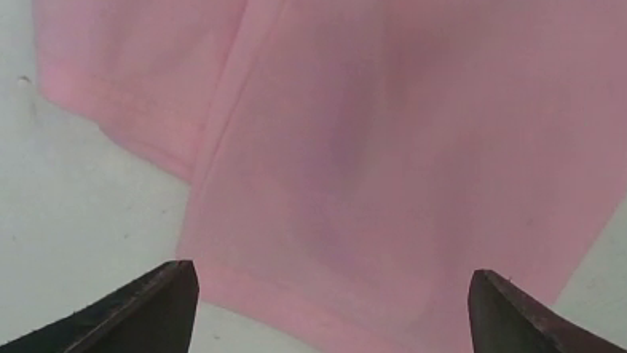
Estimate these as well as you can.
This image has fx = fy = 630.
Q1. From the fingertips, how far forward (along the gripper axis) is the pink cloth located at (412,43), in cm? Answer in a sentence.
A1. Along the gripper's pointing direction, the pink cloth located at (412,43) lies ahead of the fingertips by 13.4 cm.

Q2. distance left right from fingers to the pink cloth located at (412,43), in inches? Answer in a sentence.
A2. To line the gripper up with the pink cloth located at (412,43), it needs to move 1.1 in right.

